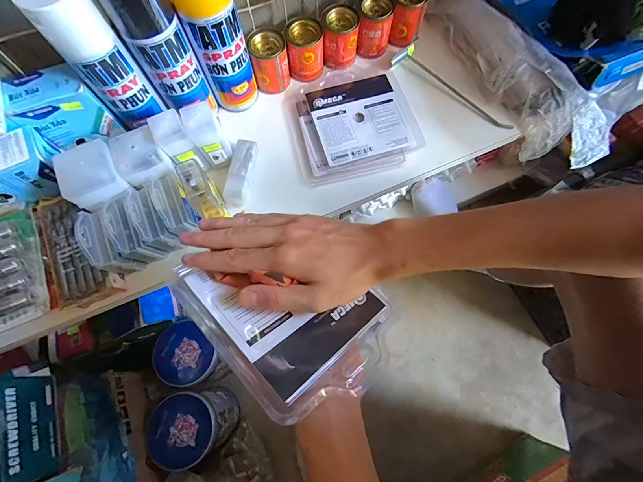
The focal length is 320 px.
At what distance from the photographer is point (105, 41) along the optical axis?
336mm

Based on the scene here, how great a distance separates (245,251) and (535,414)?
732 mm

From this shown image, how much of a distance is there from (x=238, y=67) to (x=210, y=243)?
278mm

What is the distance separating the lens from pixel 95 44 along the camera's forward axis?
0.333 meters

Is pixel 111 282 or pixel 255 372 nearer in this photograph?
pixel 255 372

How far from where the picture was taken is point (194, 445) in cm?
52.4

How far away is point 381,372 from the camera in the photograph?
0.697m

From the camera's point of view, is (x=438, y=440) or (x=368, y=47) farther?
(x=438, y=440)

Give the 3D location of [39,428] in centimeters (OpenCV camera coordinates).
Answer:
(-33.7, 22.4, 37.8)

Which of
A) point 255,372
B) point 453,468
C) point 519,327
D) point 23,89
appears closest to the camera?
point 255,372

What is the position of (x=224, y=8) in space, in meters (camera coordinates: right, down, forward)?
(-0.109, -0.261, 0.356)

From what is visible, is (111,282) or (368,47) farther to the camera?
(368,47)

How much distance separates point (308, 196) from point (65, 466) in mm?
452

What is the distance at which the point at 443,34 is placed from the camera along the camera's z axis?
529 mm

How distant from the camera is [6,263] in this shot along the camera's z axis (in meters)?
0.361

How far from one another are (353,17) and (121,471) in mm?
737

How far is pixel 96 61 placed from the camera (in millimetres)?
342

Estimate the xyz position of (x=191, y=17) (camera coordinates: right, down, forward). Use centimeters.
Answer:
(-14.4, -24.9, 35.2)

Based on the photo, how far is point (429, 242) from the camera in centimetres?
26.2

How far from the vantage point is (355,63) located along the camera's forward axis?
0.512 metres

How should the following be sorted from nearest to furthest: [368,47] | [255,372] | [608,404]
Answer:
[255,372]
[608,404]
[368,47]

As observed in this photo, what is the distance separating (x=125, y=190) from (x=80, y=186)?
4.3cm

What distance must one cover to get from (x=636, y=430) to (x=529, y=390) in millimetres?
429
